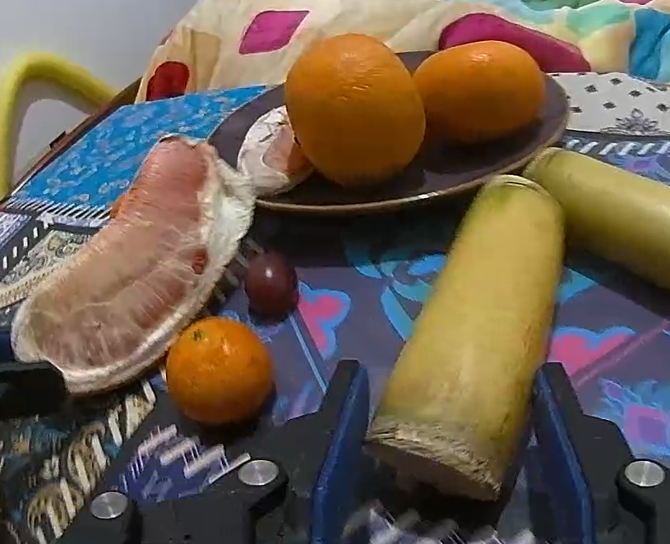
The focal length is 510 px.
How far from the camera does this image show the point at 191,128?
0.357 meters

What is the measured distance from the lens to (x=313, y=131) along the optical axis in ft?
0.661

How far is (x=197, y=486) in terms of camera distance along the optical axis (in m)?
0.137

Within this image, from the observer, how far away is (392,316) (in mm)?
174

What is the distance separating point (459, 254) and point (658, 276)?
6.8cm

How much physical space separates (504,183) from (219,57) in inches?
24.81

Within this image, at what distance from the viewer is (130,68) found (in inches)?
57.47

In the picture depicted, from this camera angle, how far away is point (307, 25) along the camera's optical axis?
594 mm

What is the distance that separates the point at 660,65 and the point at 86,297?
1.774 feet

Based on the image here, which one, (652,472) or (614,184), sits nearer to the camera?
(652,472)

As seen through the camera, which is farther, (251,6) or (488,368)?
(251,6)

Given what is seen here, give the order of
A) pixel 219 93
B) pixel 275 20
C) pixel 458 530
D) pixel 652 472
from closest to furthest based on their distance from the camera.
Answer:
pixel 652 472, pixel 458 530, pixel 219 93, pixel 275 20

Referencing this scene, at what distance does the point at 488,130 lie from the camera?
0.701ft

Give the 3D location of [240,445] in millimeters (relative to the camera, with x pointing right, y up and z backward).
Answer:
(-30, -52, -146)

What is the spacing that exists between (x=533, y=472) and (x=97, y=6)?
1.634m

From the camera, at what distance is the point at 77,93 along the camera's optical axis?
4.249 feet

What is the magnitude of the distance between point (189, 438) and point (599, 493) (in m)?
0.123

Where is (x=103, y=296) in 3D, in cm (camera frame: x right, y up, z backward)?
(-8.5, -0.9, -17.1)

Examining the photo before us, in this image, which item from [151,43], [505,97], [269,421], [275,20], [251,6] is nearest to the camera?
[269,421]

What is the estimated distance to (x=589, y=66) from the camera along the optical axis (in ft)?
1.358

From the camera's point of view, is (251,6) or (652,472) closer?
(652,472)

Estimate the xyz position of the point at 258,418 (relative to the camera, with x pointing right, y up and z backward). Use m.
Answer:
(-0.025, -0.045, -0.153)

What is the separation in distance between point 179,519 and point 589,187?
0.518ft
